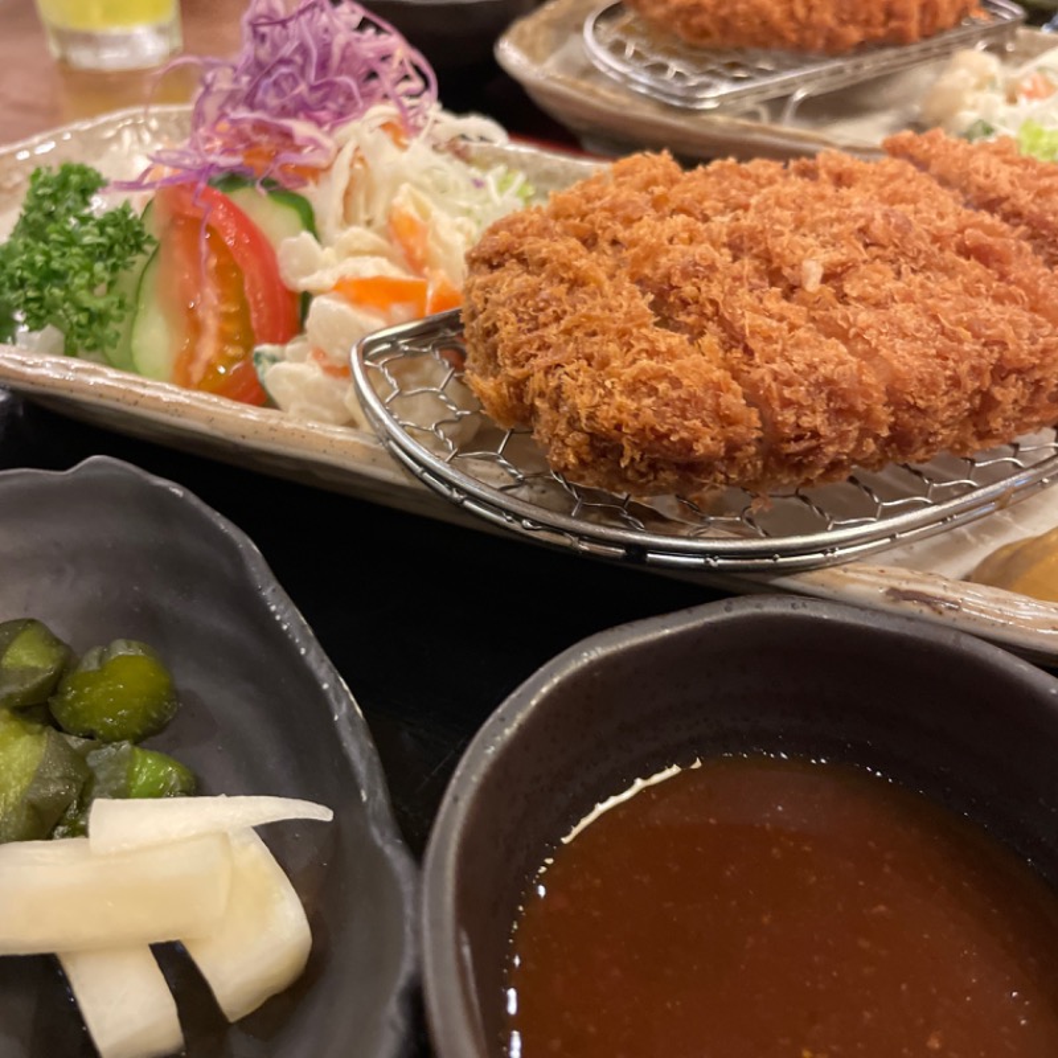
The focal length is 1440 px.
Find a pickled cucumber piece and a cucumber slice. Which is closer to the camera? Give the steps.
Pickled cucumber piece: at (122, 779), depth ≈ 25.2 cm
Cucumber slice: at (132, 298), depth ≈ 33.9 cm
Comparison: 25.2 < 33.9
Closer: pickled cucumber piece
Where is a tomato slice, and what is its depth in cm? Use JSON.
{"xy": [221, 290], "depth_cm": 33.7}
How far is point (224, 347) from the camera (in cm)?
33.5
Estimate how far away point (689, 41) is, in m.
0.46
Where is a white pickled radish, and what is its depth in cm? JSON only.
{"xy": [187, 817], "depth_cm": 24.0}
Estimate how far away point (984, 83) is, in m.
0.45
